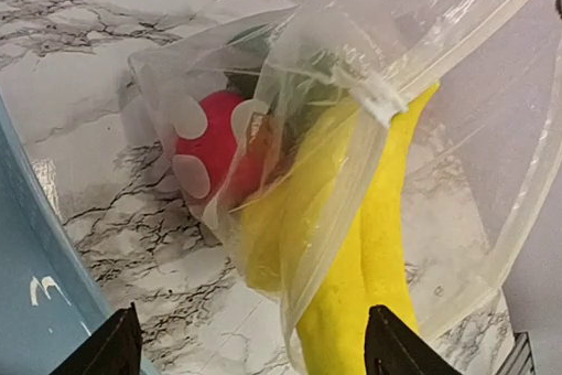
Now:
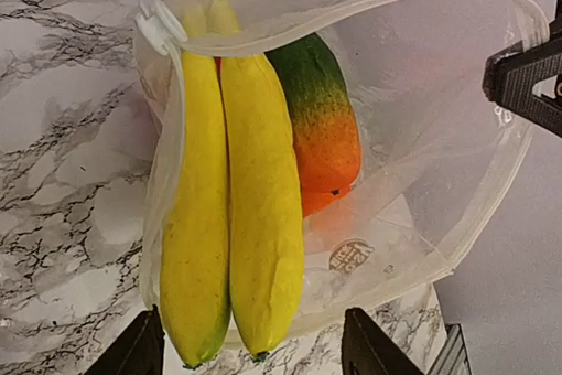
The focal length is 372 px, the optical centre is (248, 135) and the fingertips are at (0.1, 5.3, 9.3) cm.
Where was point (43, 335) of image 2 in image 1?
[159, 301]
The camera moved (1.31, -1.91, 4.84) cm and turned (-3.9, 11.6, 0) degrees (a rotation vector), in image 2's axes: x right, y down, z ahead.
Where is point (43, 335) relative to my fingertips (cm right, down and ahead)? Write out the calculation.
In image 1: (159, 301)
Lens distortion: too large to triangulate
Depth ≈ 17.3 cm
Right of the camera ≈ -12.0 cm
Down from the camera ≈ 11.7 cm
Offset = (right, down, depth) - fingertips = (-12.0, 11.7, 17.3) - (0.1, 5.3, 9.3) = (-12.1, 6.4, 8.0) cm
Is that point where the fingertips would close? no
